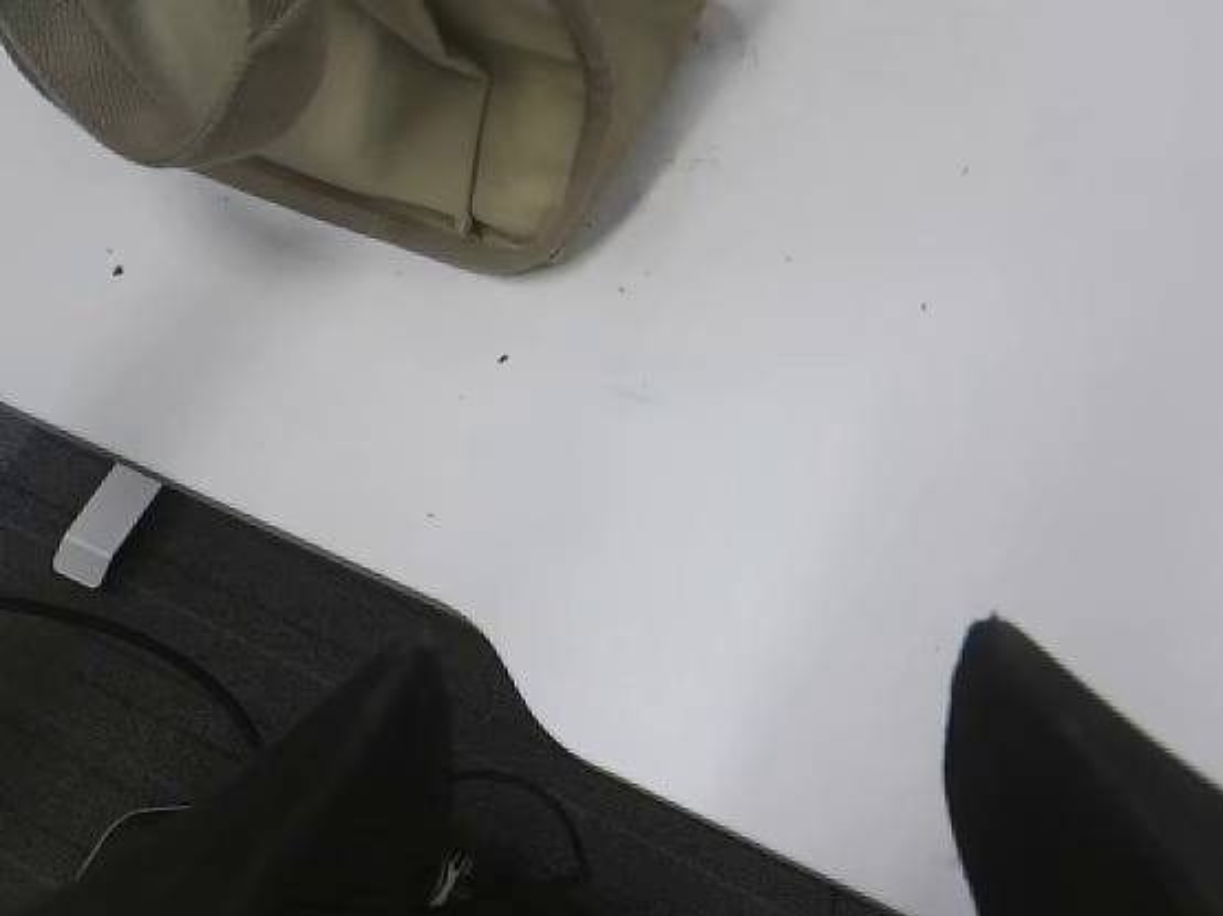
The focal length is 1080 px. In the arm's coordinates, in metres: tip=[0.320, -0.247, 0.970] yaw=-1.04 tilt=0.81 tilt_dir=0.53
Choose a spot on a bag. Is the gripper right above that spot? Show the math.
Bag: pixel (453, 131)
Going straight down, the gripper lands at: (685, 906)
Offset right in the picture ≈ -0.071 m
Offset up in the picture ≈ 0.204 m
Picture right, in the arm's axes = (cos(yaw), sin(yaw)) = (cos(-1.04), sin(-1.04)) = (0.506, -0.862)
Picture up, in the arm's axes = (-sin(yaw), cos(yaw)) = (0.862, 0.506)
Move = offset right × picture right + offset up × picture up = -0.071 × (0.506, -0.862) + 0.204 × (0.862, 0.506) = (0.140, 0.164) m
Goal = tip + move = (0.320, -0.247) + (0.140, 0.164) = (0.460, -0.083) m
Length of the move = √(0.140² + 0.164²) = 0.216 m
Lined up (within 0.02 m)? 0.216 ≥ 0.02, so no
